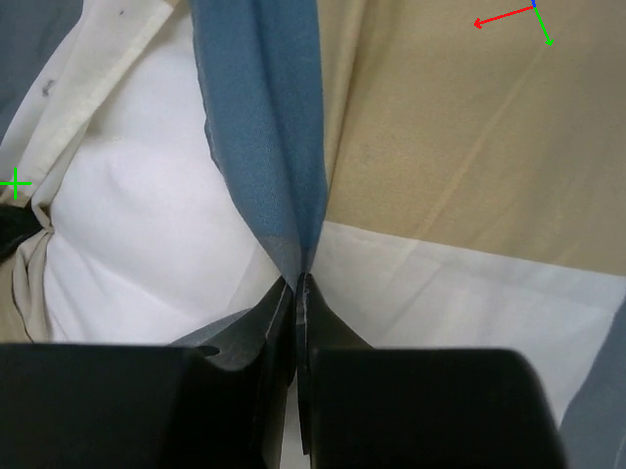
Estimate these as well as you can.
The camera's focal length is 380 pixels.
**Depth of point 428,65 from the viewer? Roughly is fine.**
It's 20 cm away.

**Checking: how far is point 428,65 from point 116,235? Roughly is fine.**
Just about 19 cm.

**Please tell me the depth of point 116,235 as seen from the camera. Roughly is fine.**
22 cm or so.

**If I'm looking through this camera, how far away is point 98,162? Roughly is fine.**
Its depth is about 24 cm.

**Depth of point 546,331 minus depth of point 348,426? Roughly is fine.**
Point 546,331 is farther by 14 cm.

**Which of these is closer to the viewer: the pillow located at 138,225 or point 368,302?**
Point 368,302 is closer.

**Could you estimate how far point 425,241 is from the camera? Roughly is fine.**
The depth is 18 cm.

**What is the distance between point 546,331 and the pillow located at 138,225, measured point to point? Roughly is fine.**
About 21 cm apart.

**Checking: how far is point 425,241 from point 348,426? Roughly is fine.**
Just about 16 cm.

